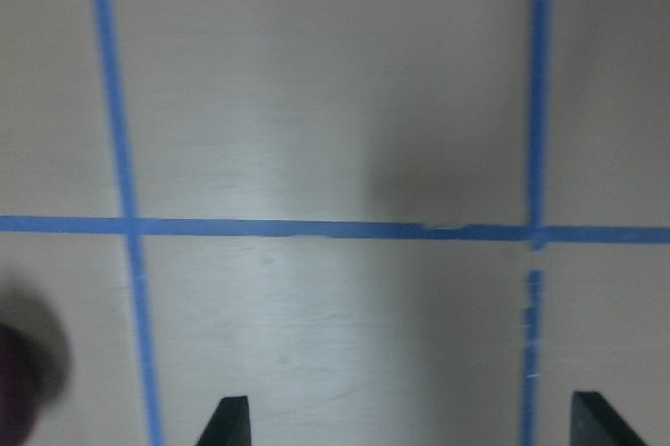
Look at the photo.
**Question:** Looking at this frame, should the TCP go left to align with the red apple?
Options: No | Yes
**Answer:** Yes

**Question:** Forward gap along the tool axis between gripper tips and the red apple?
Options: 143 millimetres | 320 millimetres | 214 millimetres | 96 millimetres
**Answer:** 143 millimetres

